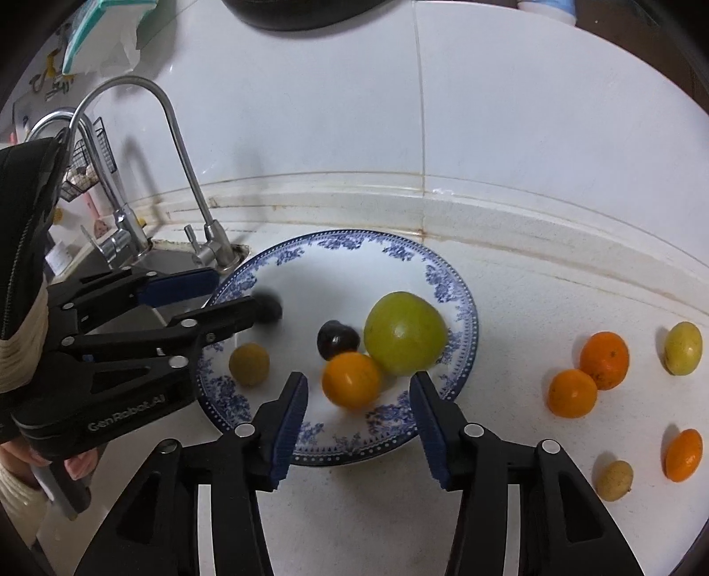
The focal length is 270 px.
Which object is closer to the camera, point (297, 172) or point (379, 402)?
point (379, 402)

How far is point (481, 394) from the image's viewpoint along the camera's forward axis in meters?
0.152

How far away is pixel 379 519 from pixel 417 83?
0.315m

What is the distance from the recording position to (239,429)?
0.074 meters

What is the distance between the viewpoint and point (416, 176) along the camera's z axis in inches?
9.77

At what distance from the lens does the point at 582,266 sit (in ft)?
0.707

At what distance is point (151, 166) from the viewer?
0.355m

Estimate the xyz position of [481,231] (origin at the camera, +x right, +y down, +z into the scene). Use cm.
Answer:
(12.4, -7.3, 24.8)

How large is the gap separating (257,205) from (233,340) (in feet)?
0.700

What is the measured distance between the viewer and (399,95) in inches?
7.57

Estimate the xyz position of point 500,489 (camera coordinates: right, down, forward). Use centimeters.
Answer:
(3.6, 4.7, 5.0)

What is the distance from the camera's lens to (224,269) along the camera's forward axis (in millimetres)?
297

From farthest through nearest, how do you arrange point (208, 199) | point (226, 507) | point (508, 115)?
point (208, 199) → point (508, 115) → point (226, 507)

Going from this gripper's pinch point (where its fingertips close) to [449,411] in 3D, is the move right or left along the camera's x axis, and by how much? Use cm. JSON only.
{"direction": "right", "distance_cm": 3.0}

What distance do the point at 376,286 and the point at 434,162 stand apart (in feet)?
0.444

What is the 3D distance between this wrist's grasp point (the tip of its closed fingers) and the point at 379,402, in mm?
31

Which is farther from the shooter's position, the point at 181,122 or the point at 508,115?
the point at 181,122

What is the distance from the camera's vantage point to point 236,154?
29.4 cm

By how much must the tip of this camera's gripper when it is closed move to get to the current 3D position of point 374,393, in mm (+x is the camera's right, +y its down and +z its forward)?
(7, 10, 8)

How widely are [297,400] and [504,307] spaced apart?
0.574 ft

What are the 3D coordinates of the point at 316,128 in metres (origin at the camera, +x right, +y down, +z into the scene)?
(-0.045, -0.185, 0.242)

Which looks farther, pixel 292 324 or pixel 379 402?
pixel 292 324

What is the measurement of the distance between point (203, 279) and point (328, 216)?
7.15 inches

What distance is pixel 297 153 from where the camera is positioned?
272 millimetres

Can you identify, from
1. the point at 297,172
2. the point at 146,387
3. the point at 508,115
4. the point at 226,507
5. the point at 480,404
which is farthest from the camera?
the point at 297,172

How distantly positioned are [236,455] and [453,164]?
10.59 inches

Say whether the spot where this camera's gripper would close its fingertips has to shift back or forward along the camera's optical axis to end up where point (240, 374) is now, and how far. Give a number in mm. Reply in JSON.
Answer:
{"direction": "forward", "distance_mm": 32}
